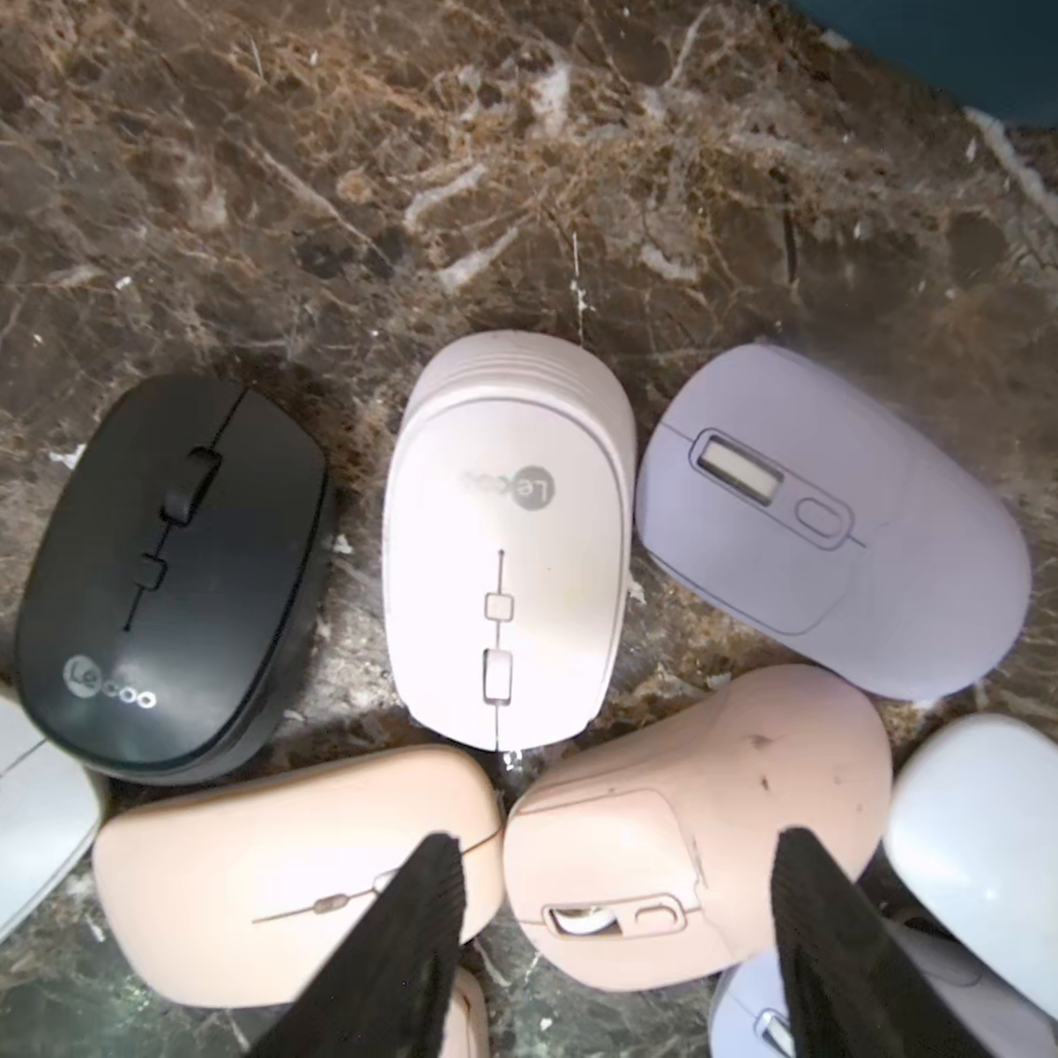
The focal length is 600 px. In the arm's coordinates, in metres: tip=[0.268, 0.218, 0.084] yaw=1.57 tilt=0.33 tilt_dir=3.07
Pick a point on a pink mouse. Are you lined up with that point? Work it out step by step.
Pink mouse: at (697, 786)
Going straight down, the gripper lands at: (613, 673)
Offset right in the image ≈ 0.020 m
Offset up in the image ≈ -0.015 m
Image right, in the arm's axes = (cos(yaw), sin(yaw)) = (cos(1.57), sin(1.57)) = (0.001, 1.000)
Image up, in the arm's axes = (-sin(yaw), cos(yaw)) = (-1.000, 0.001)
Move = offset right × image right + offset up × image up = 0.020 × (0.001, 1.000) + (-0.015) × (-1.000, 0.001) = (0.015, 0.020) m
Target = tip + move = (0.268, 0.218) + (0.015, 0.020) = (0.283, 0.238) m
Length of the move = √(0.015² + 0.020²) = 0.025 m
Lined up (within 0.02 m)? 0.025 ≥ 0.02, so no
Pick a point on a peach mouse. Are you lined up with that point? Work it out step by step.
Peach mouse: at (287, 870)
Going straight down, the gripper lands at: (613, 673)
Offset right in the image ≈ -0.085 m
Offset up in the image ≈ -0.041 m
Image right, in the arm's axes = (cos(yaw), sin(yaw)) = (cos(1.57), sin(1.57)) = (0.001, 1.000)
Image up, in the arm's axes = (-sin(yaw), cos(yaw)) = (-1.000, 0.001)
Move = offset right × image right + offset up × image up = -0.085 × (0.001, 1.000) + (-0.041) × (-1.000, 0.001) = (0.041, -0.085) m
Target = tip + move = (0.268, 0.218) + (0.041, -0.085) = (0.309, 0.133) m
Length of the move = √(0.041² + (-0.085)²) = 0.094 m
Lined up (within 0.02 m)? 0.094 ≥ 0.02, so no
